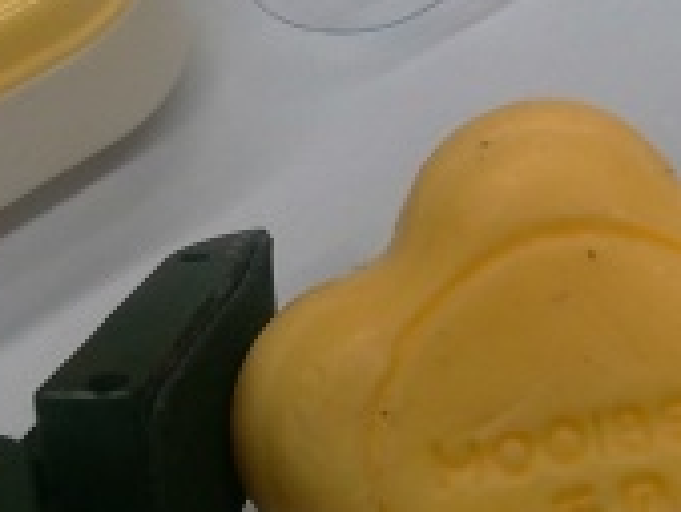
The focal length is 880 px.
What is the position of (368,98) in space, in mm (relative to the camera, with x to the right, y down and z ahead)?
(5, -26, 147)

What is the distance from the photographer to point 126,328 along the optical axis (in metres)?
0.078

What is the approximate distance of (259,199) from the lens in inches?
5.58

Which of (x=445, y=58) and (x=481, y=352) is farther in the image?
(x=445, y=58)

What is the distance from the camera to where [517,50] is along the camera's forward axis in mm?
147

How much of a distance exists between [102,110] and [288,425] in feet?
0.263

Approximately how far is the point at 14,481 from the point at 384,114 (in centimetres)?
9.4

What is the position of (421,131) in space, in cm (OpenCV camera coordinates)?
(1.4, -2.0, 14.3)

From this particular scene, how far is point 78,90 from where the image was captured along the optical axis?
0.128 meters

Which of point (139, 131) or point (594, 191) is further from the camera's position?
point (139, 131)

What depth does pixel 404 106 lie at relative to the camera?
14.5 centimetres

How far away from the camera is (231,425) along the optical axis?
0.258ft

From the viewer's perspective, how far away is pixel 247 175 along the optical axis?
0.474 feet

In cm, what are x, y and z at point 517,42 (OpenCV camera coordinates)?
(3.1, -3.7, 14.8)

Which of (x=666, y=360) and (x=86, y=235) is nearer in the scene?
(x=666, y=360)

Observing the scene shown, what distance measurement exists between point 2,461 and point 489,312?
0.121 feet

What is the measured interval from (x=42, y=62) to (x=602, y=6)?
0.298 ft

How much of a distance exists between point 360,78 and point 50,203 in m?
0.054

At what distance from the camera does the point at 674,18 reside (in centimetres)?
14.5

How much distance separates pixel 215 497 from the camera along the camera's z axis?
79 mm

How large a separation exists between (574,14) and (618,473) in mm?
108
